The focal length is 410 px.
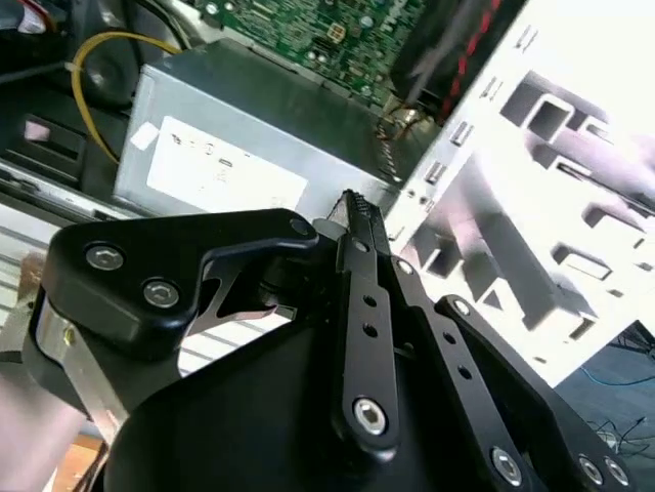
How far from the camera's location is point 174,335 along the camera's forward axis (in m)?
0.073

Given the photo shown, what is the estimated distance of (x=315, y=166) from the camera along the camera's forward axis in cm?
21.4

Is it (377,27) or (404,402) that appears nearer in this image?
(404,402)

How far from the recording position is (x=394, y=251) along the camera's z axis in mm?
222

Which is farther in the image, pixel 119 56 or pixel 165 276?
pixel 119 56

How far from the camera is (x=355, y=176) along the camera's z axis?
0.706 ft

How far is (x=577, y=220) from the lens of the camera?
0.388m

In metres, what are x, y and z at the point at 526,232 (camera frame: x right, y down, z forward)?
(0.197, -0.010, 0.398)

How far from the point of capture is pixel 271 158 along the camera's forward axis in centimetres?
21.2

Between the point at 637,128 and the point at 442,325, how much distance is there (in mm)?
357

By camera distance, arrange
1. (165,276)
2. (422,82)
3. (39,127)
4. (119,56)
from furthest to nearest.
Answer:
(119,56)
(39,127)
(422,82)
(165,276)

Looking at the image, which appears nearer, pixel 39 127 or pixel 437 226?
pixel 39 127

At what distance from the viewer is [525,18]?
0.160 m

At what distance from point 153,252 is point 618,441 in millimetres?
2520

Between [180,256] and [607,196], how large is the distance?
1.357 ft

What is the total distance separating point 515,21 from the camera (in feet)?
0.529

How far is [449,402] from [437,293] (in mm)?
384

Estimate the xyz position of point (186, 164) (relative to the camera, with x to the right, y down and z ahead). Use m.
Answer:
(-0.074, -0.042, 0.216)

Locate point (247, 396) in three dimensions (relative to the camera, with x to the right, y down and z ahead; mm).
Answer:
(-13, 25, 67)

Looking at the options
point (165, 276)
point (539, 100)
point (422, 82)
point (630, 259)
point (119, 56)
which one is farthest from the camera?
point (630, 259)

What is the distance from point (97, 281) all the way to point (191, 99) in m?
0.151

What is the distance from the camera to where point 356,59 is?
316 millimetres
